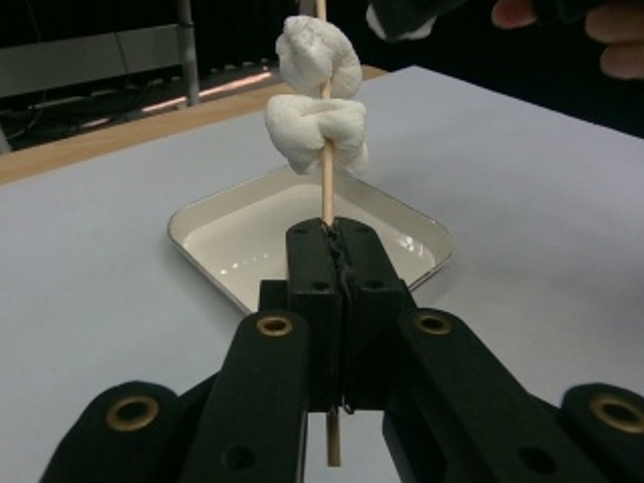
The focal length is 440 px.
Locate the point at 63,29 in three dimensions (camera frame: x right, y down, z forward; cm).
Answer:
(-100.5, -82.7, 161.1)

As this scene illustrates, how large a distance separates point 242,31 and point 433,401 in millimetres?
2576

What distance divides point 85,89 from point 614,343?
2213 millimetres

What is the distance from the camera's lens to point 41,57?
4.599ft

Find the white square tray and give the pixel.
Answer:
[196,242]

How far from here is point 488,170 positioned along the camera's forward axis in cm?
41.5

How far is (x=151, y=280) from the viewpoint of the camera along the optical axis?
0.876 feet

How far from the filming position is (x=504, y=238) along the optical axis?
0.33 metres

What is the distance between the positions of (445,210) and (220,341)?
210 mm

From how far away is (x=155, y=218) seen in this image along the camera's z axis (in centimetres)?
31.7

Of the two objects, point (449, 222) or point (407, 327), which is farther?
point (449, 222)

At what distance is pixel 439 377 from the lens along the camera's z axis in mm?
61

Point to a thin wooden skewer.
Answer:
(327, 198)

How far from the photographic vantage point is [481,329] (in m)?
0.26

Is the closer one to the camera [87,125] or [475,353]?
[475,353]

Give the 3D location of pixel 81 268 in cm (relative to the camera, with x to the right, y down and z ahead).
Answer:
(-15.5, 1.8, 26.9)

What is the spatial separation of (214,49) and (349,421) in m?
2.40

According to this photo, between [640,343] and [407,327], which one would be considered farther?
[640,343]

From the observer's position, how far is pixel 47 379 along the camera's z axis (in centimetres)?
20.7
